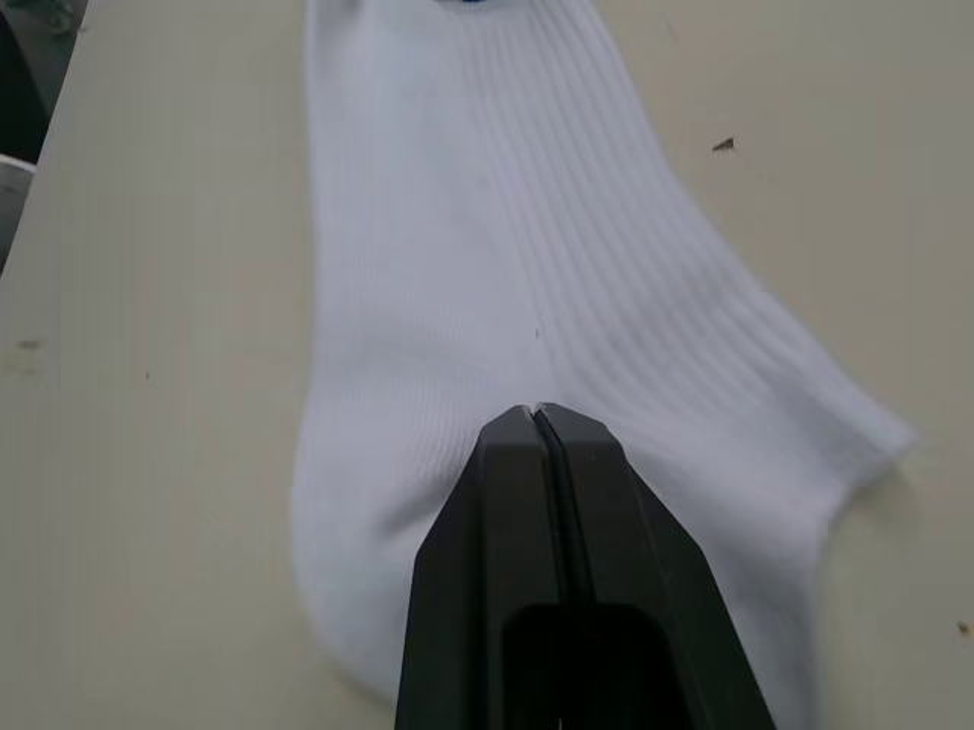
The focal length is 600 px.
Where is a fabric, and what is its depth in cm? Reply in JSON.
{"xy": [515, 251], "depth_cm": 11.8}
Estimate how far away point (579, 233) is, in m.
0.119
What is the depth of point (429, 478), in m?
0.092
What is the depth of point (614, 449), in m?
0.078
